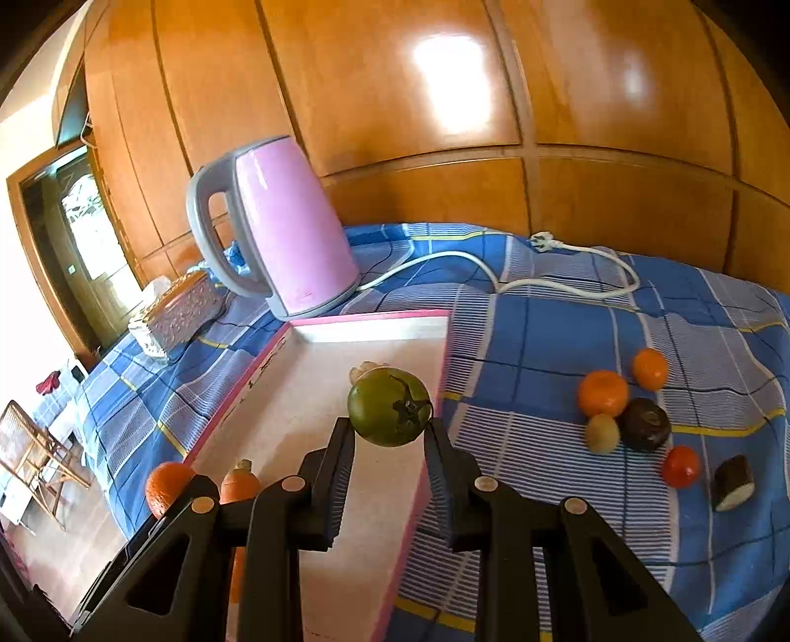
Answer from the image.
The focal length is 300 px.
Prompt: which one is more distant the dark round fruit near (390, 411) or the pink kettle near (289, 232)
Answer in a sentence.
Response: The pink kettle is farther.

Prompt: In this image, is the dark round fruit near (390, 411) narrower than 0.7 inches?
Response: No.

